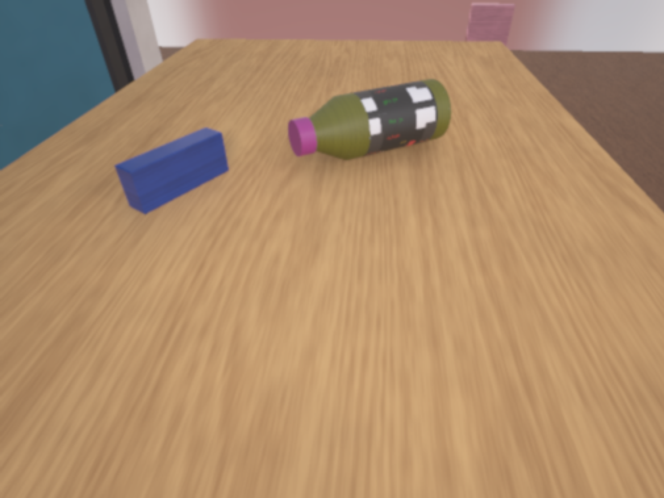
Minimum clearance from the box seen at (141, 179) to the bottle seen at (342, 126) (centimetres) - 5.4 cm
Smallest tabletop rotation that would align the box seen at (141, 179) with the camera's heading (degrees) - 37°
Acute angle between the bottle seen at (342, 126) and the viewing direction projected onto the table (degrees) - 64°
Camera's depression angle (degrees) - 38°
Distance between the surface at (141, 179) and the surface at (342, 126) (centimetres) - 15.5 cm
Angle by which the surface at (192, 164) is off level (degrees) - 90°
